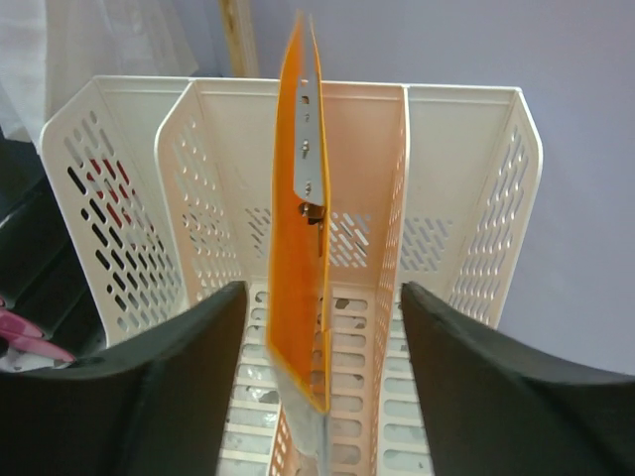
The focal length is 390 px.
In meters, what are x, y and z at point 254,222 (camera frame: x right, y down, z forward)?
(-0.073, -0.022, 0.403)

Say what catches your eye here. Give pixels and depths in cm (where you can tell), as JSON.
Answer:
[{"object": "white file rack", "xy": [466, 198], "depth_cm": 34.7}, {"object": "orange folder", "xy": [296, 239]}]

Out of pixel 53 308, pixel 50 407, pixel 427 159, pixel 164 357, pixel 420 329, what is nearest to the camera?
pixel 50 407

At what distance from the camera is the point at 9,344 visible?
0.424 meters

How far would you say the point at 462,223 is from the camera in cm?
36.9

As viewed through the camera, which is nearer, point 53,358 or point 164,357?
point 164,357

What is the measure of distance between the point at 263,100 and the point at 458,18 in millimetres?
167

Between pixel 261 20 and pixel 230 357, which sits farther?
pixel 261 20

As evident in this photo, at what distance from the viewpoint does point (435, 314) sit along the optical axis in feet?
0.351

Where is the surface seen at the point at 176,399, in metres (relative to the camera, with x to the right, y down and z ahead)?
(-0.032, 0.033, 0.083)

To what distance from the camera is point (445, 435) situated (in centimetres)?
9.7

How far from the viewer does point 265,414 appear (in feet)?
1.292

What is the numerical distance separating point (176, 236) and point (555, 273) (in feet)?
1.037

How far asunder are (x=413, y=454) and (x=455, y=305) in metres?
0.147

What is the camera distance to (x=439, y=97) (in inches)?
11.08

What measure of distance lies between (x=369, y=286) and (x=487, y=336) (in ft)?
1.254

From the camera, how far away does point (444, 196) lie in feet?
1.146

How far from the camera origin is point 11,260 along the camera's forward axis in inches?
12.88
